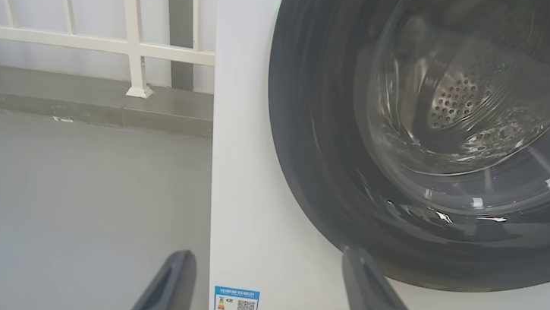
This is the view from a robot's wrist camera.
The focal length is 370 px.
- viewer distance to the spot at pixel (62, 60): 124.9 cm
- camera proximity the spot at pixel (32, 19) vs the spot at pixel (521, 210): the spot at pixel (521, 210)
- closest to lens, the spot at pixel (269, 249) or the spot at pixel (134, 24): the spot at pixel (269, 249)
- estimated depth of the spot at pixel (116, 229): 76.5 cm
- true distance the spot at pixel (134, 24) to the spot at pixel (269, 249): 88.9 cm
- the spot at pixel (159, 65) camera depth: 122.8 cm
